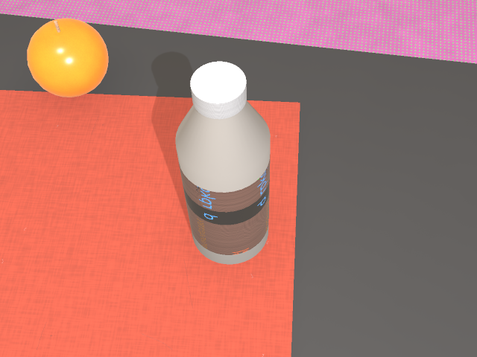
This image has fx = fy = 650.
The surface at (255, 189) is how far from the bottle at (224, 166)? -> 0.036 metres
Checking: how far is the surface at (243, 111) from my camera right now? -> 0.360 metres
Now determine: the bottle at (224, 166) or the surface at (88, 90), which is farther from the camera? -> the surface at (88, 90)
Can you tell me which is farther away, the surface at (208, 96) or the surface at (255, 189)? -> the surface at (255, 189)
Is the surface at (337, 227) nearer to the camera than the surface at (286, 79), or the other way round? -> the surface at (337, 227)
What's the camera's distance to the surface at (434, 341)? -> 0.434 metres
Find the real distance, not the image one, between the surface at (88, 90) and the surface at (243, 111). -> 0.223 metres
